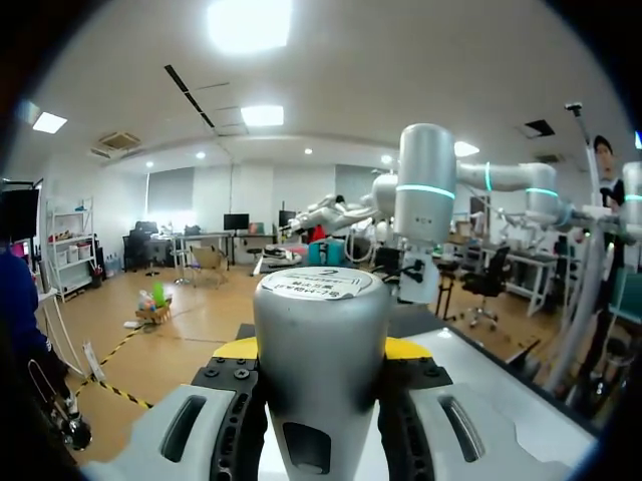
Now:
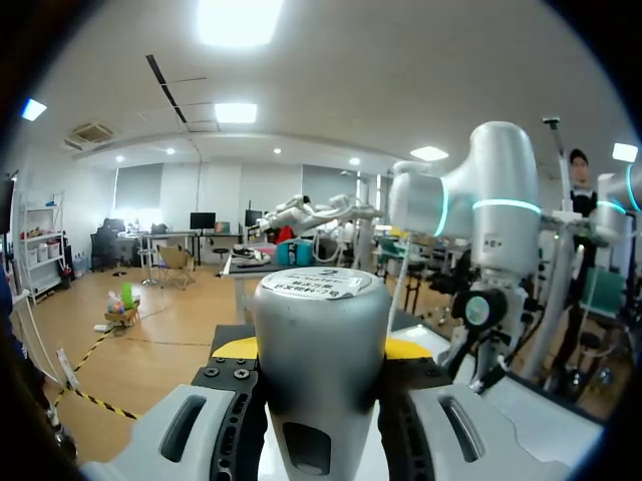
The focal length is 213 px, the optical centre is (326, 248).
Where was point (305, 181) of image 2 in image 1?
[338, 181]
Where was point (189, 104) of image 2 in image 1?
[215, 110]
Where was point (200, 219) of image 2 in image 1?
[233, 221]
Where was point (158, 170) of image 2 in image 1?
[190, 174]
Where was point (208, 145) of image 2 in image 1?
[238, 148]
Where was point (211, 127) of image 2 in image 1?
[239, 131]
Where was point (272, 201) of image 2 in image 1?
[305, 202]
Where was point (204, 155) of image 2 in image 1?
[235, 158]
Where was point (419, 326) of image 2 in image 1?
[445, 329]
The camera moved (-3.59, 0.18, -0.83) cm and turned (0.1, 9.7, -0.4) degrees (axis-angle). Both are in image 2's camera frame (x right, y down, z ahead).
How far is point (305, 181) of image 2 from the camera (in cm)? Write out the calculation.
In image 1: (338, 181)
Lens distortion: small
Corrected for the turn = (338, 181) rotated by (-0.1, -9.7, 0.4) degrees = (302, 181)
Parallax in x = 302 - 305 = -3 px, too small to triangulate
Depth ~ 501.9 cm
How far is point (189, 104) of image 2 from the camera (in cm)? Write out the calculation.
In image 1: (215, 110)
Lens distortion: too large to triangulate
Depth ~ 187.6 cm
